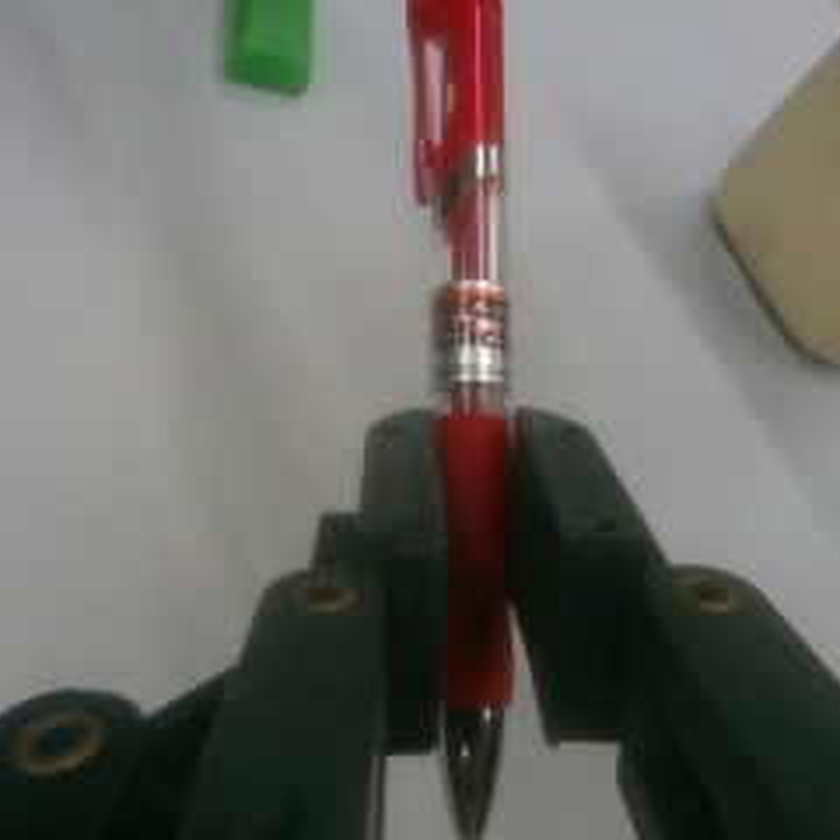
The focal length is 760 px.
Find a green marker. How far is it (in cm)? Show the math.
Location: (267, 47)
Endpoints: (229, 49), (309, 49)
Apparent span = 309 - 229 = 80 px
True span ~ 2.3 cm
Distance from the camera = focal length * true span / apparent span = 760 * 2.3 / 80 = 21.8 cm
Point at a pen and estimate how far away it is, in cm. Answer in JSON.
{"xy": [453, 148], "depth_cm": 9.7}
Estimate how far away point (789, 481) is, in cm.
22.5
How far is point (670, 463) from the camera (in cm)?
21.2
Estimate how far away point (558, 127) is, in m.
0.261
